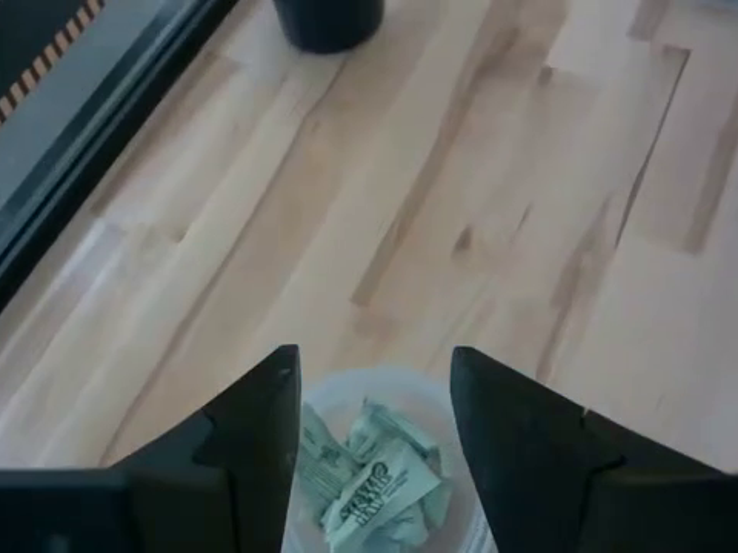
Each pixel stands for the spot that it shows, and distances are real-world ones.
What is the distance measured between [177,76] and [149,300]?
20.2cm

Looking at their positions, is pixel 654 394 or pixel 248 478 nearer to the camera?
pixel 248 478

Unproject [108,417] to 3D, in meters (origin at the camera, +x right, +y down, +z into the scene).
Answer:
(-0.165, 0.089, 0.301)

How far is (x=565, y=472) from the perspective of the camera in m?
0.07

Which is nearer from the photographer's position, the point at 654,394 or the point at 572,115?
the point at 654,394

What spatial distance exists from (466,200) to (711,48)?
0.667ft

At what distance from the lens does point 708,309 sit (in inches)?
11.39

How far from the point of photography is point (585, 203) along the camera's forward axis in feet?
1.06

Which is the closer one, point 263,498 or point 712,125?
point 263,498

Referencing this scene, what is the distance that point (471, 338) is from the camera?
0.30 meters

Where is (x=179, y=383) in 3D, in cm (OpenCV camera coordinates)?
(-12.0, 6.7, 30.5)

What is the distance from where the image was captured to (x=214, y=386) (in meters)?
0.30

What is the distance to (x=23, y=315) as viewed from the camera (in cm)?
33.7

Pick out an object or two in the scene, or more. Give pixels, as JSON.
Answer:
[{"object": "clear tub", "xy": [442, 390]}]

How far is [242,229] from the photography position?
13.56 inches

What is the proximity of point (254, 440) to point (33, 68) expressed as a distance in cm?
219.5

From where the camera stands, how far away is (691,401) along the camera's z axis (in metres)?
0.27

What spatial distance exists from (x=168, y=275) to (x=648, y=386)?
0.30 m
